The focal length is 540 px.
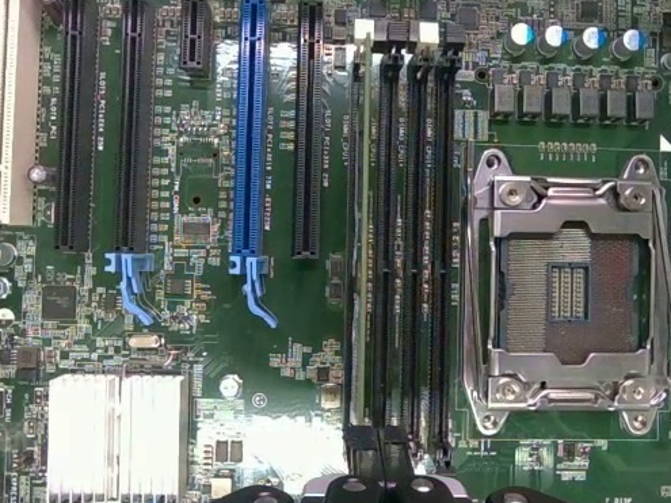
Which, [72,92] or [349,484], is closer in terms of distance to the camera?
[349,484]

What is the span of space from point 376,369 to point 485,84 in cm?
11.2

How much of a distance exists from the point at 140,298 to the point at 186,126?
2.51 inches

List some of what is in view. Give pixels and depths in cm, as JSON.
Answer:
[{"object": "empty processor socket", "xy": [568, 286], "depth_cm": 19.0}, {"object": "ram", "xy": [361, 225], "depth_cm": 19.2}, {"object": "motherboard", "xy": [256, 361], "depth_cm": 19.2}]

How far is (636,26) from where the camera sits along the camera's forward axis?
19.6 centimetres

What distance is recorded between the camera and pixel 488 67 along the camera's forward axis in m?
0.20

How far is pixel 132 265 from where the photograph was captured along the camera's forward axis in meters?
0.18

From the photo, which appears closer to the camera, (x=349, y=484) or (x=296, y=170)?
(x=349, y=484)

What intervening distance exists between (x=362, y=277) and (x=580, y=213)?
81 millimetres

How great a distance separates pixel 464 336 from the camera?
0.627 ft

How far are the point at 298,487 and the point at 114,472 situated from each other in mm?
63

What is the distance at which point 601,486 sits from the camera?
19.2 cm

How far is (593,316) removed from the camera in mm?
191

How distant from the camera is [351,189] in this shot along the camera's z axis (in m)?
0.19

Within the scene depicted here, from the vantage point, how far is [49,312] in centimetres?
19.1

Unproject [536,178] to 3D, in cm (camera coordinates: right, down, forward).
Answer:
(7.3, -2.6, 19.0)

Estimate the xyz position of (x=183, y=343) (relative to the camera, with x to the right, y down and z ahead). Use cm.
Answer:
(-5.4, 3.3, 19.1)
